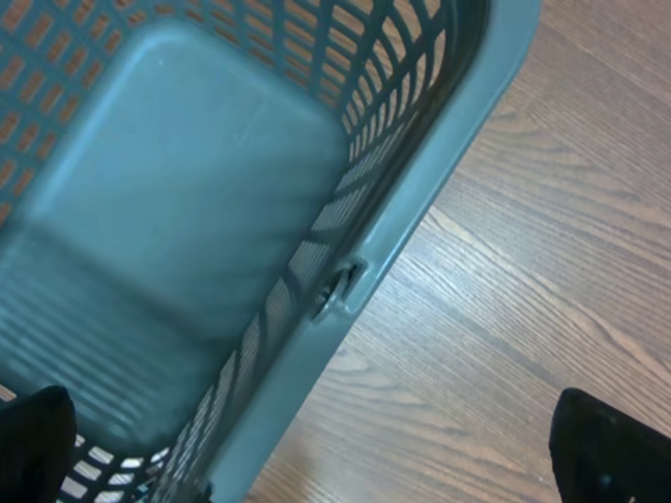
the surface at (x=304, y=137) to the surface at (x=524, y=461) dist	374 millimeters.
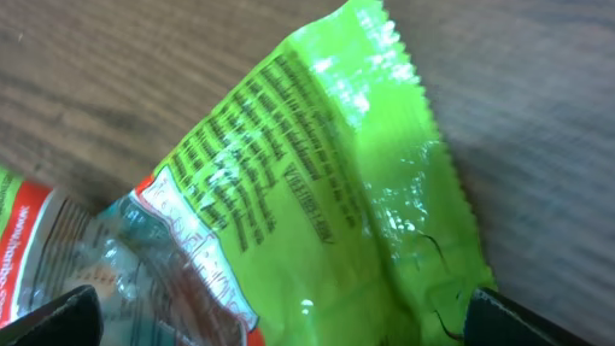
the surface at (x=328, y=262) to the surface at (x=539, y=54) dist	77 millimeters.
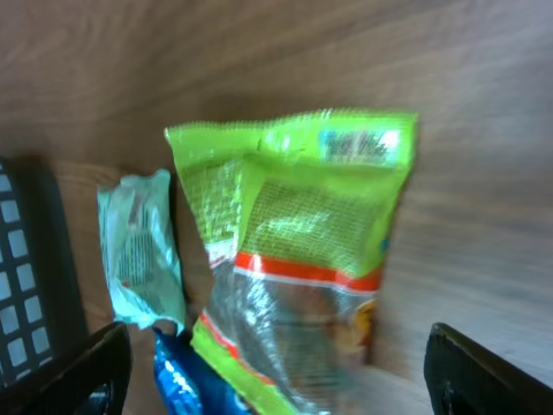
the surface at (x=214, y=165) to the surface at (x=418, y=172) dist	111 millimeters.
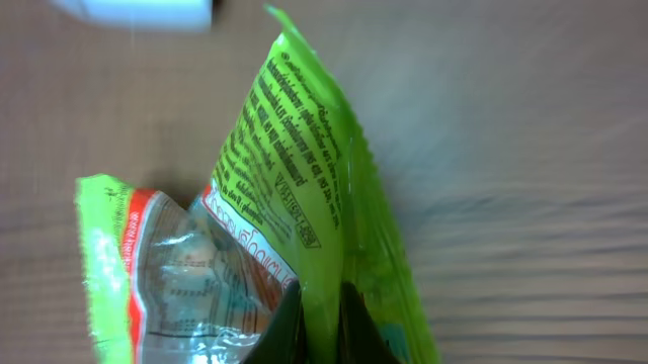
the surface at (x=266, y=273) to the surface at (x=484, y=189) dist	104 millimeters.
